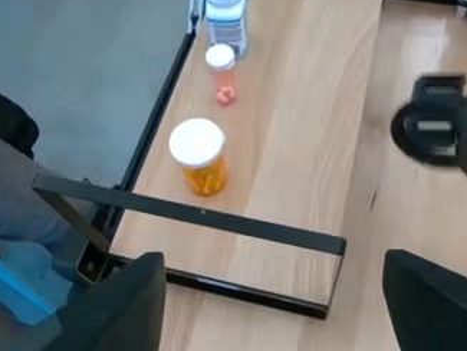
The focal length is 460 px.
Quick one: gripper-relative move to the small orange bottle at (219, 56), all three components? -> left: 3.1 centimeters, up: 1.9 centimeters, forward: 35.0 centimeters
How deep is the orange medicine bottle at (197, 137) relative to the fingertips, in the gripper's pointing direction? -> roughly 27.9 centimeters
Gripper needs to go left or right to reach the orange medicine bottle at (197, 137)? -> left
